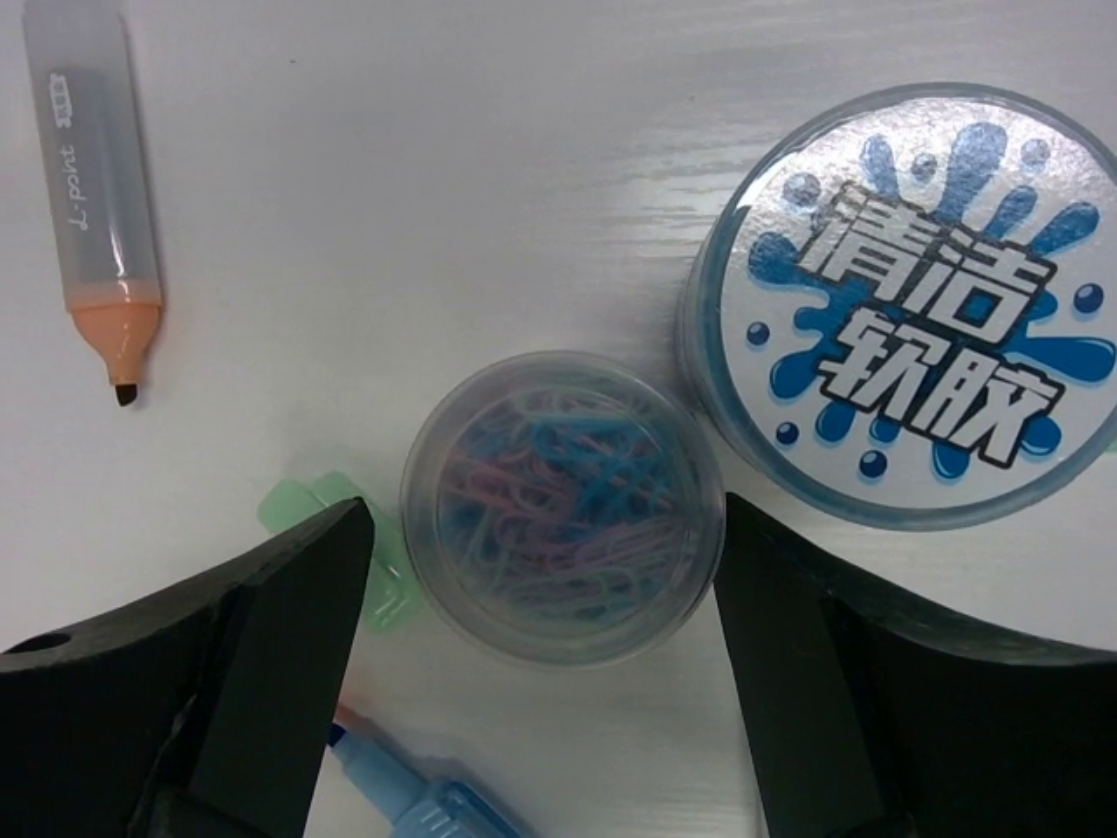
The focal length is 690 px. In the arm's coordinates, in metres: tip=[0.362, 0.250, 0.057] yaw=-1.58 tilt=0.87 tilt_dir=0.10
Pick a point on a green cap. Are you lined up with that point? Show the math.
Green cap: at (391, 596)
Spot straight below the gripper: (537, 512)
Offset right in the image ≈ -0.042 m
Offset up in the image ≈ -0.024 m
Image right, in the arm's axes = (cos(yaw), sin(yaw)) = (cos(-1.58), sin(-1.58)) = (-0.009, -1.000)
Image up, in the arm's axes = (-sin(yaw), cos(yaw)) = (1.000, -0.009)
Move = offset right × image right + offset up × image up = -0.042 × (-0.009, -1.000) + (-0.024) × (1.000, -0.009) = (-0.024, 0.042) m
New position = tip + move = (0.362, 0.250) + (-0.024, 0.042) = (0.338, 0.292) m
Distance to move = √((-0.024)² + 0.042²) = 0.048 m
Lined up (within 0.02 m)? 0.048 ≥ 0.02, so no
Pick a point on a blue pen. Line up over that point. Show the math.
Blue pen: at (419, 802)
Spot straight below the gripper: (537, 512)
Offset right in the image ≈ -0.036 m
Offset up in the image ≈ -0.078 m
Image right, in the arm's axes = (cos(yaw), sin(yaw)) = (cos(-1.58), sin(-1.58)) = (-0.009, -1.000)
Image up, in the arm's axes = (-sin(yaw), cos(yaw)) = (1.000, -0.009)
Move = offset right × image right + offset up × image up = -0.036 × (-0.009, -1.000) + (-0.078) × (1.000, -0.009) = (-0.078, 0.037) m
New position = tip + move = (0.362, 0.250) + (-0.078, 0.037) = (0.284, 0.287) m
Distance to move = √((-0.078)² + 0.037²) = 0.086 m
Lined up already (within 0.02 m)? 0.086 ≥ 0.02, so no
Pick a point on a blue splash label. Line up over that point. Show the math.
Blue splash label: at (908, 334)
Spot straight below the gripper: (537, 512)
Offset right in the image ≈ 0.061 m
Offset up in the image ≈ 0.032 m
Image right, in the arm's axes = (cos(yaw), sin(yaw)) = (cos(-1.58), sin(-1.58)) = (-0.009, -1.000)
Image up, in the arm's axes = (-sin(yaw), cos(yaw)) = (1.000, -0.009)
Move = offset right × image right + offset up × image up = 0.061 × (-0.009, -1.000) + 0.032 × (1.000, -0.009) = (0.031, -0.061) m
New position = tip + move = (0.362, 0.250) + (0.031, -0.061) = (0.393, 0.189) m
Distance to move = √(0.031² + (-0.061)²) = 0.068 m
Lined up already (within 0.02 m)? 0.068 ≥ 0.02, so no
